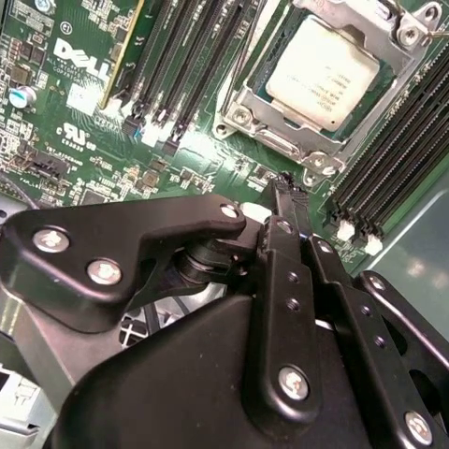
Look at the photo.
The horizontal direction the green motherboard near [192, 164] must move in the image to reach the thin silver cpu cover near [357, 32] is right.
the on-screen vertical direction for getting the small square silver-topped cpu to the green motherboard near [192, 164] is down
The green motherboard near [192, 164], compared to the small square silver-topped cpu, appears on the left side in the image.
